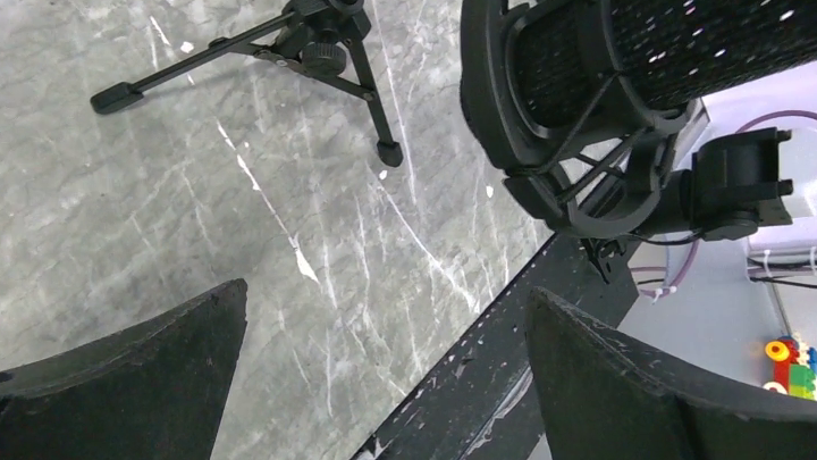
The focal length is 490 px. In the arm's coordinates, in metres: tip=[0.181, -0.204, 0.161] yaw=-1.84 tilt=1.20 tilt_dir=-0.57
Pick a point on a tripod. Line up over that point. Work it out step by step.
Tripod: pixel (322, 23)
Spot straight below the gripper: (224, 311)
Error right in the image ≈ 0.009 m
Error up in the image ≈ 0.136 m
Image right, in the arm's axes = (cos(yaw), sin(yaw)) = (cos(-1.84), sin(-1.84)) = (-0.266, -0.964)
Image up, in the arm's axes = (-sin(yaw), cos(yaw)) = (0.964, -0.266)
Move = error right * image right + error up * image up = 0.009 * (-0.266, -0.964) + 0.136 * (0.964, -0.266) = (0.129, -0.045) m
Goal = tip + move = (0.181, -0.204) + (0.129, -0.045) = (0.310, -0.249) m
Length of the move = sqrt(0.129^2 + (-0.045)^2) = 0.137 m
Lined up to begin with (within 0.02 m)? 0.137 >= 0.02, so no
